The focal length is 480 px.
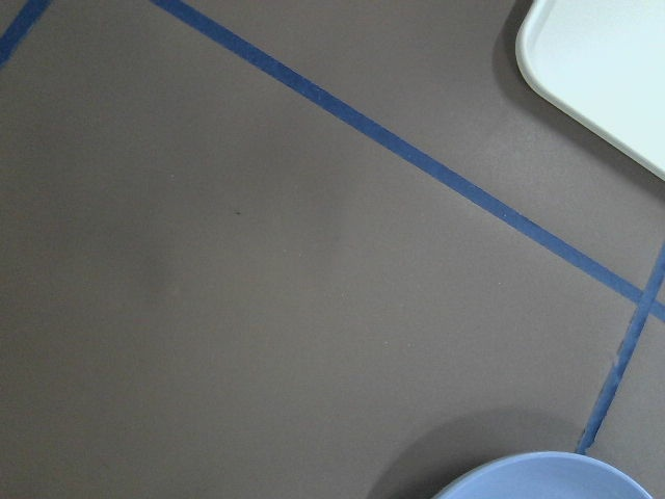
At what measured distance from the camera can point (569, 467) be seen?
276 mm

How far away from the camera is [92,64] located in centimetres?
26.0

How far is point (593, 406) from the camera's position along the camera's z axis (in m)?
0.303

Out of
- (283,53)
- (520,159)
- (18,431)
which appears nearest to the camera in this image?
(18,431)

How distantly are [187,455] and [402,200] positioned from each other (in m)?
0.185

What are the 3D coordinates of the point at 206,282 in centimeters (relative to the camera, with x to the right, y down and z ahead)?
(-6.9, 1.6, 26.3)

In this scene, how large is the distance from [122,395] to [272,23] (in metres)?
0.222

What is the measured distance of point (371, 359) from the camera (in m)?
0.277

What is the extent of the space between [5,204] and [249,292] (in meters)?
0.132

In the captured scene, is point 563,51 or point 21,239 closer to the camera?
point 21,239

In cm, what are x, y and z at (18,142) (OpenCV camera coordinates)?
(-16.3, -5.7, 24.9)

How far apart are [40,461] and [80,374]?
0.046 metres

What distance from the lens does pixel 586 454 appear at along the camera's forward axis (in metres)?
0.300

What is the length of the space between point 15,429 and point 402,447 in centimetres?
20.4

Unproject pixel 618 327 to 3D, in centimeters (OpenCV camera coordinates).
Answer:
(18.4, 4.9, 31.0)

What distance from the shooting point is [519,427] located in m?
0.292

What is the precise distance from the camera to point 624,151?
0.315 metres

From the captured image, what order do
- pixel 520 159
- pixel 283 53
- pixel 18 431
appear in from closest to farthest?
1. pixel 18 431
2. pixel 283 53
3. pixel 520 159

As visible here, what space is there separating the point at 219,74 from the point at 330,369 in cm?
17.8

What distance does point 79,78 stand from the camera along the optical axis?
0.847ft

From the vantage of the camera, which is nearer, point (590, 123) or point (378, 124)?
point (378, 124)

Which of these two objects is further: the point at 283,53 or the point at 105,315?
the point at 283,53

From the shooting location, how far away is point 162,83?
0.266 meters
